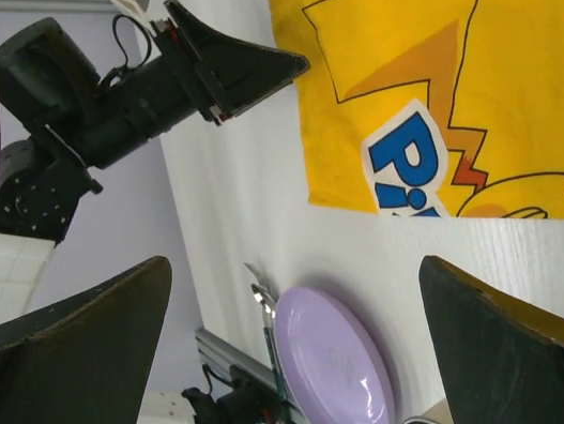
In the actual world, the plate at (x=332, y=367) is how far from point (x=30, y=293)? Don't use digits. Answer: thirty-two centimetres
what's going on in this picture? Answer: a wrist camera looks down between two dark gripper fingers at a white table with a yellow cartoon-print cloth and a purple oval dish, while another black robot arm reaches in from the upper left.
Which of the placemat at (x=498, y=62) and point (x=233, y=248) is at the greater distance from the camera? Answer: point (x=233, y=248)
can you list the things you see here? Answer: a yellow printed cloth, a purple oval dish, a tool with a metal end, a black robot arm, part of another robot at the bottom, and two dark gripper fingers on a white table.
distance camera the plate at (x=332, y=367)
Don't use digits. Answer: forty-nine centimetres
